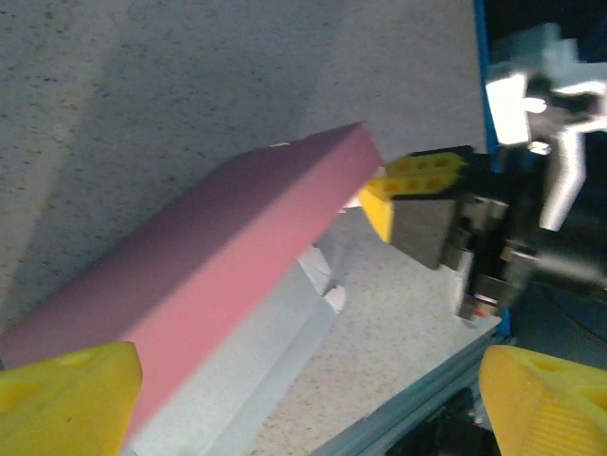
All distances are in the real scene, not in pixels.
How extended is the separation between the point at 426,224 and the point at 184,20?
9.17 inches

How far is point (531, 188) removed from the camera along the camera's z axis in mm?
181

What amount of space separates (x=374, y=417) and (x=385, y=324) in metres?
0.102

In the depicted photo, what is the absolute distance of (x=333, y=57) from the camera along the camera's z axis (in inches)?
15.28

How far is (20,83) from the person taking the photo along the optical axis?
20.8cm

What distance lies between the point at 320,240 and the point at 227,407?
0.167 metres

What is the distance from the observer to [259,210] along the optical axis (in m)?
0.162

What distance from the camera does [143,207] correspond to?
0.251m

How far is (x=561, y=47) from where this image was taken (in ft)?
0.459

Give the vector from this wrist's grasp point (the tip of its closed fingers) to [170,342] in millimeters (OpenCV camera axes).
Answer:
(-47, 5, 34)

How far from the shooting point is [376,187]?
0.222 meters

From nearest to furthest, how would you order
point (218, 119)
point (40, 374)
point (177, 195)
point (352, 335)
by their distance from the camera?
point (40, 374) → point (177, 195) → point (218, 119) → point (352, 335)

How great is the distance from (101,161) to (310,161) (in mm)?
141

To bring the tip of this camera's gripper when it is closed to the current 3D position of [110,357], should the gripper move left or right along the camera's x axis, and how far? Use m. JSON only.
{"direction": "left", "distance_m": 0.044}

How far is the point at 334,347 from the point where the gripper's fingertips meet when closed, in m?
0.291

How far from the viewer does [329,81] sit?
0.382 metres

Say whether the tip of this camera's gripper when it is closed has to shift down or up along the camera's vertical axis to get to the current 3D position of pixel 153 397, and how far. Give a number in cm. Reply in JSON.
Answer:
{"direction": "down", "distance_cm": 2.2}

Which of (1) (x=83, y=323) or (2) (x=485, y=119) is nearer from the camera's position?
(1) (x=83, y=323)

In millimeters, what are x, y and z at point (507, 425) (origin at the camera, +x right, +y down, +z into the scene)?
(45, 44, 81)

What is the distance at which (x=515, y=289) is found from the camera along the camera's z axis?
174 mm

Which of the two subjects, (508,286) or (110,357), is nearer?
(110,357)

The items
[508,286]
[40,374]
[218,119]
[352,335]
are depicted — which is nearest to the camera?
[40,374]

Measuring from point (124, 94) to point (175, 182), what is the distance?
67mm

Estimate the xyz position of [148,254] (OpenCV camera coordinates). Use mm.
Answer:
(-79, 14, 189)

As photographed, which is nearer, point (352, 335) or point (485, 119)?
point (352, 335)

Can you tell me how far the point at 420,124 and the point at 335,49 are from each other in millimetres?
175

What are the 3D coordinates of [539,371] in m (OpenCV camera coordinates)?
(0.047, 0.029, 0.073)
